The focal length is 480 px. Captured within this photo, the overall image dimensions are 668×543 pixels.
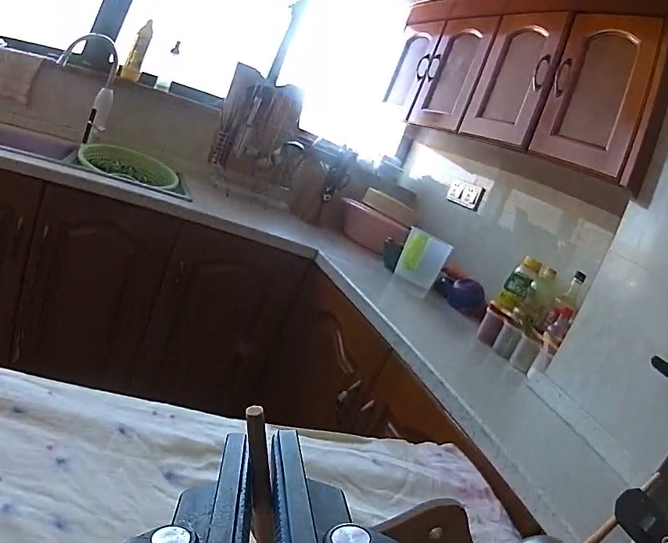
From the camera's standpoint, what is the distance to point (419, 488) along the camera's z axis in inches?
19.96

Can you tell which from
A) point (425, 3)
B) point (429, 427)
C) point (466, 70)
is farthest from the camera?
point (425, 3)

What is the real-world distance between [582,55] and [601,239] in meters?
0.467

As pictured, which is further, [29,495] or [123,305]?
[123,305]

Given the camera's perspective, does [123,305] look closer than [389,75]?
Yes

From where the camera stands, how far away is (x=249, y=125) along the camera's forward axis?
1449mm

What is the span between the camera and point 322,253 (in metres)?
1.263

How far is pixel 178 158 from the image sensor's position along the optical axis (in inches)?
61.62

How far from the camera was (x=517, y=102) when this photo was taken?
1.145 metres

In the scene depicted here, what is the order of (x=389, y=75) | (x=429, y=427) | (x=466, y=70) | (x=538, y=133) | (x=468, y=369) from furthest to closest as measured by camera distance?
1. (x=389, y=75)
2. (x=466, y=70)
3. (x=538, y=133)
4. (x=468, y=369)
5. (x=429, y=427)

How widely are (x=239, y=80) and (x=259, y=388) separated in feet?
3.201

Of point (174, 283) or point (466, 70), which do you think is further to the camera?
point (466, 70)

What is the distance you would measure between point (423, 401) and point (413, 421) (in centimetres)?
3.8

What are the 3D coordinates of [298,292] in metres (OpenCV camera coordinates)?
(-0.096, 0.056, 1.303)

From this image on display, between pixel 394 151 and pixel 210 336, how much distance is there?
1.207 meters

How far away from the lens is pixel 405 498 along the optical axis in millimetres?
483

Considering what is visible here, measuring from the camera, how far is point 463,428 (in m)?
0.669

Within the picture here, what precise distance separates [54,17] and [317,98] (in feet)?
3.588

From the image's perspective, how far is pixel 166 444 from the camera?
39.1 cm

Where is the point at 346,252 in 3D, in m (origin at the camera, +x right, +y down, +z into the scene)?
(0.038, -0.057, 1.431)

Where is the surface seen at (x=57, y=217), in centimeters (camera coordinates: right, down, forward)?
(-64.8, -14.2, 101.0)

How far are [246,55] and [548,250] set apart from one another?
4.203 feet

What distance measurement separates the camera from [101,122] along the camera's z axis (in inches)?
52.05
